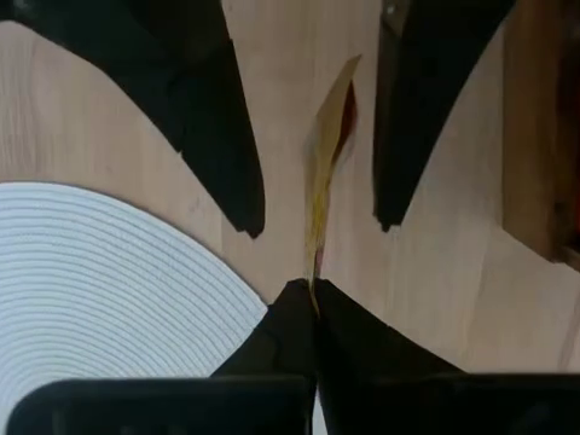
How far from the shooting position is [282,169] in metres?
0.208

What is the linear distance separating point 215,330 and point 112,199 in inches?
3.89

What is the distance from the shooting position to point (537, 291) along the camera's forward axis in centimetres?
20.8

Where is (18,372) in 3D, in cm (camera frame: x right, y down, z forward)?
(-19.2, 11.0, 26.2)

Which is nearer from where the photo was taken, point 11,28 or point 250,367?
point 250,367

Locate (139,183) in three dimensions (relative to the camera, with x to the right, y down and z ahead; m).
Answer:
(-0.086, -0.020, 0.219)

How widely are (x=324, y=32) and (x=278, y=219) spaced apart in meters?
0.096

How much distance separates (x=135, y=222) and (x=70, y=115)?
0.231 feet

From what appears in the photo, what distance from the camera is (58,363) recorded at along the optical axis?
256 millimetres

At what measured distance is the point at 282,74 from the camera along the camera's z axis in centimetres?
19.6

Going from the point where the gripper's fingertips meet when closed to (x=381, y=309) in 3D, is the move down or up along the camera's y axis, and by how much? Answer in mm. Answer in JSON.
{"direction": "down", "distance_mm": 31}

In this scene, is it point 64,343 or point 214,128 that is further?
point 64,343

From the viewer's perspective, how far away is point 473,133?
0.192 meters

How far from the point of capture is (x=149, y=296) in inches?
9.24

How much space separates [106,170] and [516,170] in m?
0.212

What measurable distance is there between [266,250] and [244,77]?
0.093m

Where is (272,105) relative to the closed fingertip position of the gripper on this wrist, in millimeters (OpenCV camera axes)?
(-13, -77, 90)

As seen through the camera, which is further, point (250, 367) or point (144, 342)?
point (144, 342)

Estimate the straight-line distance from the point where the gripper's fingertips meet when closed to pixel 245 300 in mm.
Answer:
125

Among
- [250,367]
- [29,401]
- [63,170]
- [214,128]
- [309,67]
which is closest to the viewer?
[29,401]

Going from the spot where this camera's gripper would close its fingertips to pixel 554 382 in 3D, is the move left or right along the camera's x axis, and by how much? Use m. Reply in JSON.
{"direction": "right", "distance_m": 0.020}

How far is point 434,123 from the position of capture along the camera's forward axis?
0.081 meters

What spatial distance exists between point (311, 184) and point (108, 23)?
149 millimetres

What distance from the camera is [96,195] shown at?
8.77 inches

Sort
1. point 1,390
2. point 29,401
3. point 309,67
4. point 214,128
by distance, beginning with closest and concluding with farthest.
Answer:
point 29,401 → point 214,128 → point 309,67 → point 1,390

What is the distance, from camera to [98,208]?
0.224m

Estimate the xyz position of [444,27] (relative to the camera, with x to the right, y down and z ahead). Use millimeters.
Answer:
(27, -33, 69)
